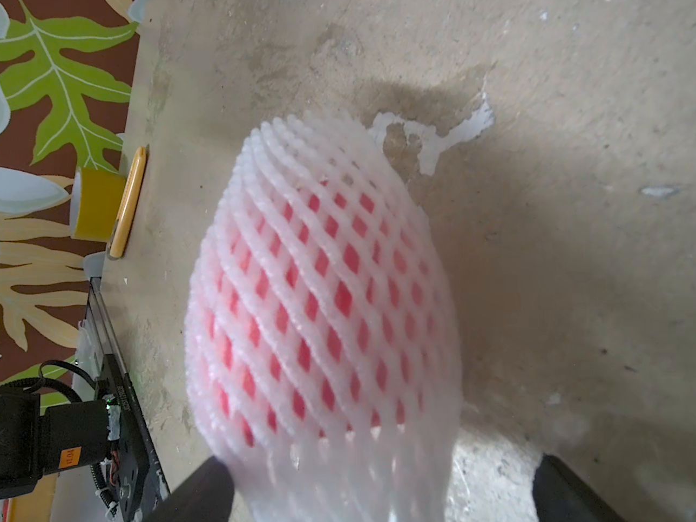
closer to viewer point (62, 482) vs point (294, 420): point (294, 420)
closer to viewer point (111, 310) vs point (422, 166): point (422, 166)
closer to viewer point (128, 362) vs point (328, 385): point (328, 385)
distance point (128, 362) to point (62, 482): 43cm
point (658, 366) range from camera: 8cm
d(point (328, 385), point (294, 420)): 1cm
